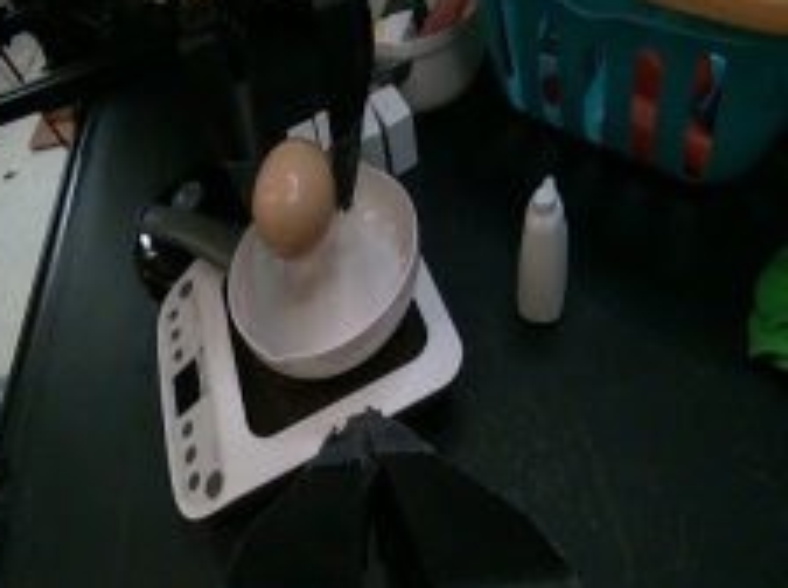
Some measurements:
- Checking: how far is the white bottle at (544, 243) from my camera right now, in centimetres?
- ~29.5 cm
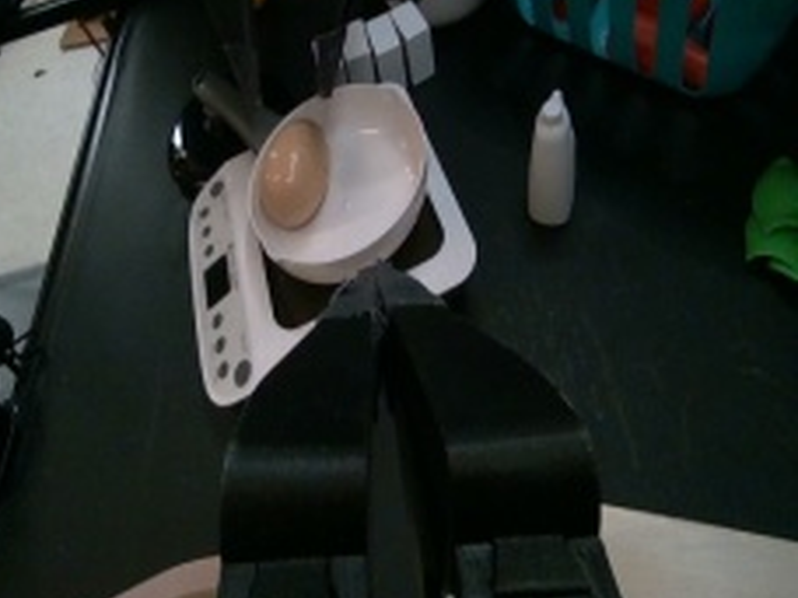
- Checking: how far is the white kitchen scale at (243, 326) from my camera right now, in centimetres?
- ~33.1 cm
